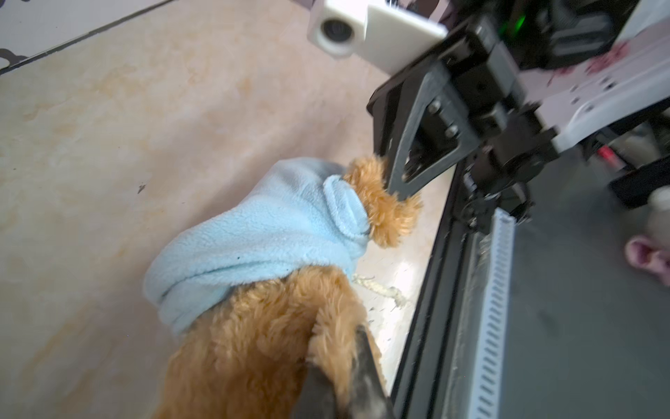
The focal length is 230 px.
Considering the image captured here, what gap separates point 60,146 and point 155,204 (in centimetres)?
15.9

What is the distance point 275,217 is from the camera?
0.113 metres

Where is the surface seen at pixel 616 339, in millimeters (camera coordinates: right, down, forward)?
(437, 208, 368)

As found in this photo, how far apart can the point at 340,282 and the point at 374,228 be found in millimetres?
53

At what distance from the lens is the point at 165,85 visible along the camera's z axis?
413 mm

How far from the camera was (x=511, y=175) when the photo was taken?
0.374m

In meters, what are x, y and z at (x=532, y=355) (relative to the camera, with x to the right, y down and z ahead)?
(0.274, 0.207, 0.331)

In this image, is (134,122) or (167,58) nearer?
(134,122)

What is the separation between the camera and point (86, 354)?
24.0 centimetres

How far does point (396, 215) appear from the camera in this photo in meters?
0.141

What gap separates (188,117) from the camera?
0.394 m

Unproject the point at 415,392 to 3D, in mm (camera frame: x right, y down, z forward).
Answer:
(94, 221, 285)

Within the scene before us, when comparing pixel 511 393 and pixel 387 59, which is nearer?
pixel 387 59

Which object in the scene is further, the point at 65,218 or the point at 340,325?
the point at 65,218

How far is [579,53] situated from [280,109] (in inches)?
15.83

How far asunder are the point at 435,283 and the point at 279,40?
570 millimetres

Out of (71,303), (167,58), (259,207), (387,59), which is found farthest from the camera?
(167,58)

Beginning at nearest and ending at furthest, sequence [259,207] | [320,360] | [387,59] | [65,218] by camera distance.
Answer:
[320,360]
[259,207]
[387,59]
[65,218]

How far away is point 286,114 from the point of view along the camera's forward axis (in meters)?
0.441

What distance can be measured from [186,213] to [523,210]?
0.576 meters

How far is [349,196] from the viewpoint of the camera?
0.135m

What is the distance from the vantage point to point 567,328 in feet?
1.181

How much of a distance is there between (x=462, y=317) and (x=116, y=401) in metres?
0.412
